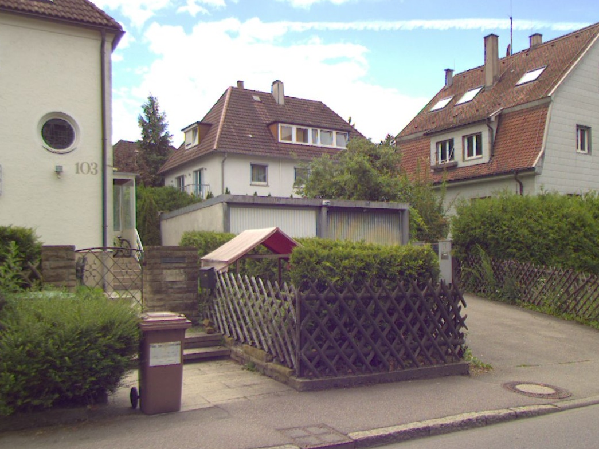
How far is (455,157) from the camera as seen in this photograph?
2703 centimetres

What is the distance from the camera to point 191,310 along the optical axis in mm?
9112

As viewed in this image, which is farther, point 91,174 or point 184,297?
point 91,174

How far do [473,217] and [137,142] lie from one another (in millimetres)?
33031

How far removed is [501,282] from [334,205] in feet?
17.4

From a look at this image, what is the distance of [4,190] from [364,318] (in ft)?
35.2

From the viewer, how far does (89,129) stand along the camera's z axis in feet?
48.8

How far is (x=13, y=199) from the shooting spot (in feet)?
45.8

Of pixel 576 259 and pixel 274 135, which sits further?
pixel 274 135

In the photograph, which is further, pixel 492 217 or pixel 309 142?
pixel 309 142

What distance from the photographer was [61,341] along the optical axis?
15.9ft

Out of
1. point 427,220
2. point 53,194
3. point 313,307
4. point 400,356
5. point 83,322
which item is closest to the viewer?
point 83,322

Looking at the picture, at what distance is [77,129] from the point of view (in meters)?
14.7

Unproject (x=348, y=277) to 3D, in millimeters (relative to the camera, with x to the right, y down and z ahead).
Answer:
(584, 617, 6742)

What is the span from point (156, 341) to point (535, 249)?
11.8 m

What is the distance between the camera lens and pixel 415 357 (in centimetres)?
715

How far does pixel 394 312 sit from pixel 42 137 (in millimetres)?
11162

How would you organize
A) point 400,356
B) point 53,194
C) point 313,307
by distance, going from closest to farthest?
point 313,307 < point 400,356 < point 53,194

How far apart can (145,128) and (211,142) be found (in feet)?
41.9

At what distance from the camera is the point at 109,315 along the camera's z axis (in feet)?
17.1

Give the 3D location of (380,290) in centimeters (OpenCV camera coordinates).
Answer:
(98, 78, 683)

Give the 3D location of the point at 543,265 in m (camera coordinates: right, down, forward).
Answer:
(6.26, 1.02, 14.37)

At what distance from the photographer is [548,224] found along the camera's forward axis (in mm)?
14716
